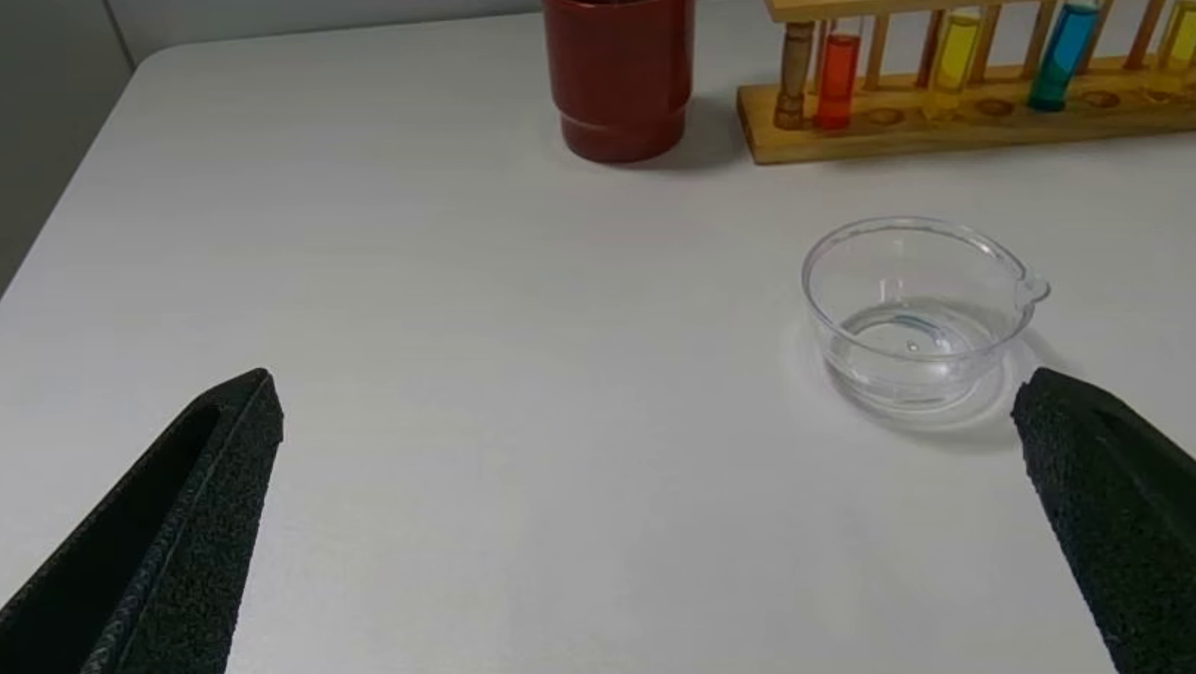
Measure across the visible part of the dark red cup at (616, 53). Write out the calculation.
Real size ≈ 7.2 cm
Edge pixels: (548, 53), (690, 53)
Apparent size = 690 - 548 = 142 px
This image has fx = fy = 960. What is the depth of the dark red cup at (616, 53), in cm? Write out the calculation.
Depth = focal length × real size / apparent size = 960 × 7.2 / 142 = 48.7 cm
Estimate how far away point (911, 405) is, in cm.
37.9
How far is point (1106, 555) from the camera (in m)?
0.10
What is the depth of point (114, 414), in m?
0.41
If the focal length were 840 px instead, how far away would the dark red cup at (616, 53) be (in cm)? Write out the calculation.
Depth = focal length × real size / apparent size = 840 × 7.2 / 142 = 42.6 cm
